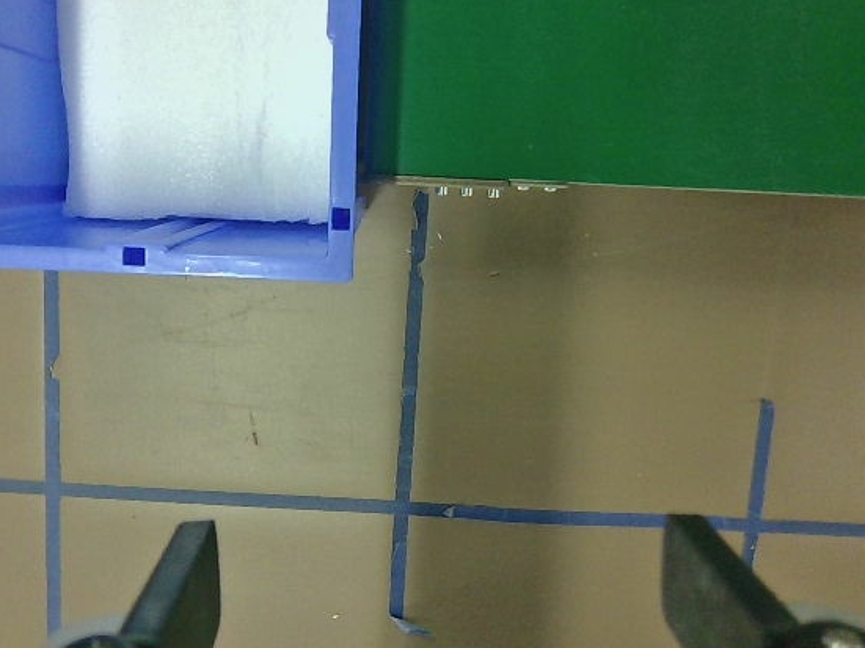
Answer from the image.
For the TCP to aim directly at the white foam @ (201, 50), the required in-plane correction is 117 millimeters to the left and 157 millimeters up.
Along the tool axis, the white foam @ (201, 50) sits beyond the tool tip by 282 millimeters.
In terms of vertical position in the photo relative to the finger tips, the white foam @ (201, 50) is further up.
